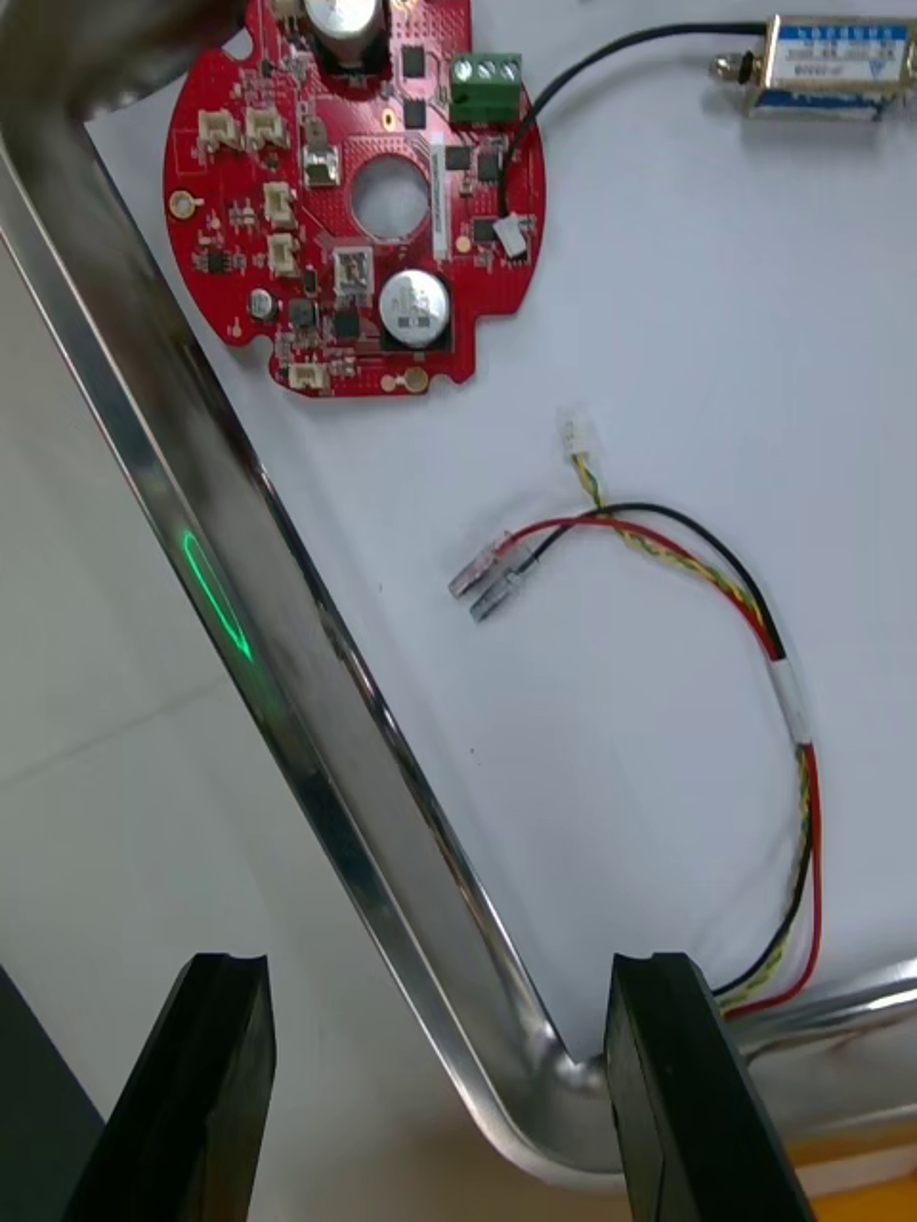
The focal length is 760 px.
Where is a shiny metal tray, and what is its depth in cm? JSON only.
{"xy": [845, 1072], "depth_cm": 20.4}
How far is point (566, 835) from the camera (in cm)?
21.6
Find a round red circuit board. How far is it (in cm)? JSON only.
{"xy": [319, 287], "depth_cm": 18.2}
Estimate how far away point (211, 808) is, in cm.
23.7
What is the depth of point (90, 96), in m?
0.181
